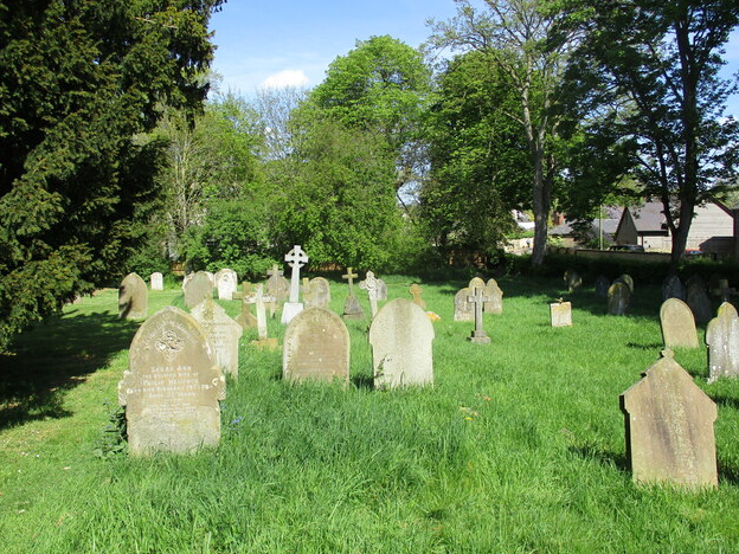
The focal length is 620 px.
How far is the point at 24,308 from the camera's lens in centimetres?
700

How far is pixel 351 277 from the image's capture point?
1891 centimetres

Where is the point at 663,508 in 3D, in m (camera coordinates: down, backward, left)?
(1.63, -4.35, -2.08)

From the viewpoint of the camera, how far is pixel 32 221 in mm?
6854

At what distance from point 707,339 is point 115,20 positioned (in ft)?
30.6

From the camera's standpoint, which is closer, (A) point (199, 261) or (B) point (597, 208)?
(B) point (597, 208)

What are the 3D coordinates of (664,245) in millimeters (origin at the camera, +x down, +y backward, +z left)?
(-2873, -56534, -27062)

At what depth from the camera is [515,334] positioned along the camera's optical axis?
13.4 m

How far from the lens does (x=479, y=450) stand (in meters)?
5.27

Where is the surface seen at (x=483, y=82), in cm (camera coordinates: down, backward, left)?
(-965, -3060, -566)

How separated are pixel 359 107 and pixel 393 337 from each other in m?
34.1

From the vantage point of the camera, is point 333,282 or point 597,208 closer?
point 597,208

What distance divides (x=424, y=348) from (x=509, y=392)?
1.19 metres

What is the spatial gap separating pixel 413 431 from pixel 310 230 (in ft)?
90.9

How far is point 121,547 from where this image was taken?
12.8 ft

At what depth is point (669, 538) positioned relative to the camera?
3.91 m

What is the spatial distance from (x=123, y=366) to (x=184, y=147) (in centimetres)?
2501

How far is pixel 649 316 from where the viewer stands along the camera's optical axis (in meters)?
15.2

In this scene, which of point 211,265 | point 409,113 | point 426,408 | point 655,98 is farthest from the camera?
point 409,113

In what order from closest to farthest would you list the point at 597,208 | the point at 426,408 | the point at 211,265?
the point at 426,408 < the point at 597,208 < the point at 211,265

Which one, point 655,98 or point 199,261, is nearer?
point 655,98

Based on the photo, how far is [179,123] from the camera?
1191 cm

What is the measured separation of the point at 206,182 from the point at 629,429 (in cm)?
3416
